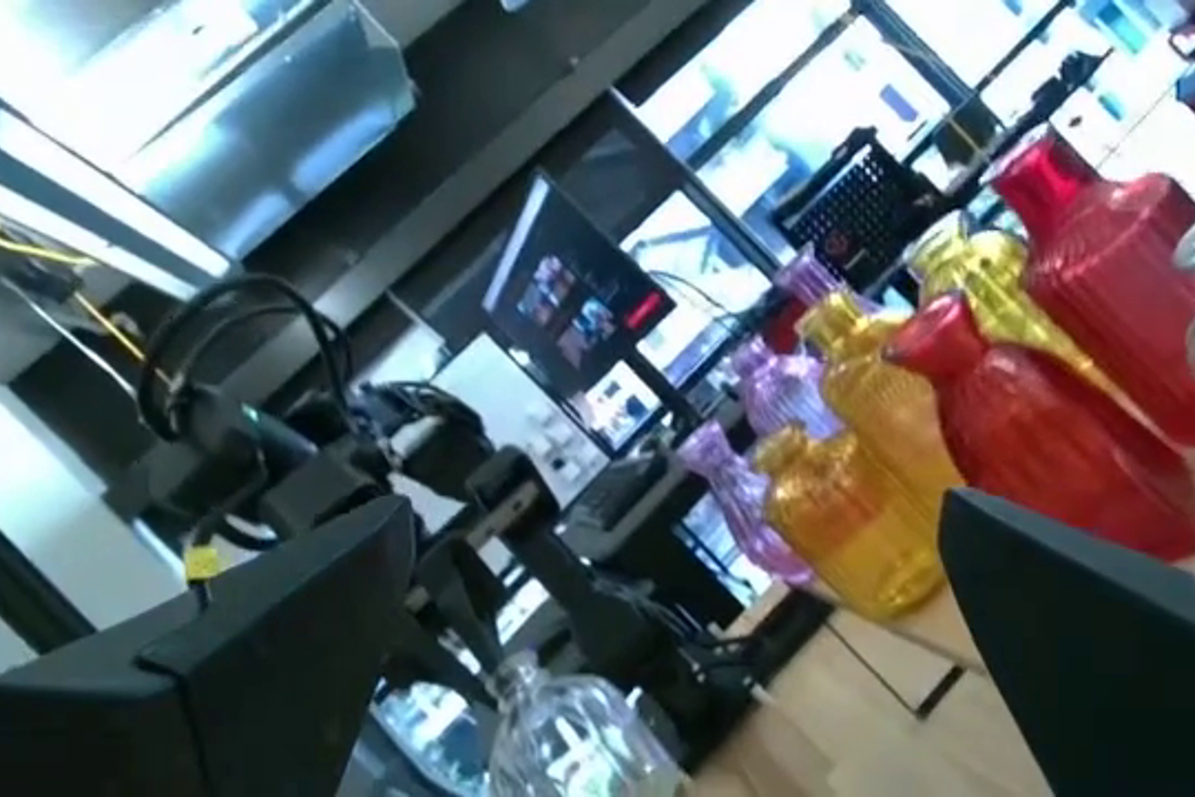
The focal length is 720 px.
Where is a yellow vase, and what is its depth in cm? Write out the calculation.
Pixel: (842, 510)
Endpoints: (772, 437), (926, 599)
Span in pixels = sqrt((926 - 772)^2 + (599 - 437)^2) = 224 px
True span: about 9.9 cm
Distance from the camera = focal length * true span / span in pixels = 720 * 9.9 / 224 = 31.8 cm
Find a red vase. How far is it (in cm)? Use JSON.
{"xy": [1052, 450], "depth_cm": 24.0}
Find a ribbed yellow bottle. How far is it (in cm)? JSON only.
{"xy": [963, 262], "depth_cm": 34.3}
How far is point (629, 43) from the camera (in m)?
3.818
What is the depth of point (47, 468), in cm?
325.9
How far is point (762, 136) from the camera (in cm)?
373.9
